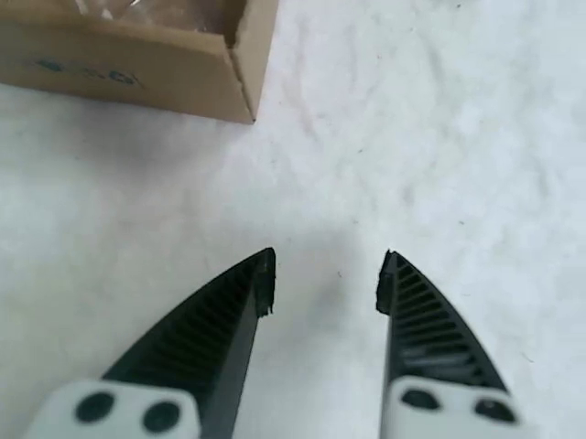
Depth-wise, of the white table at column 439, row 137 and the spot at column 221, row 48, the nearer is the spot at column 221, row 48.
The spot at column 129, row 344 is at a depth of 15.3 centimeters.
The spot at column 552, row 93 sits 15.8 centimeters from the camera.
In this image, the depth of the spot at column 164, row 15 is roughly 16.4 centimeters.
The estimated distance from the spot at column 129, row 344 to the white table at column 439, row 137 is 14.0 centimeters.
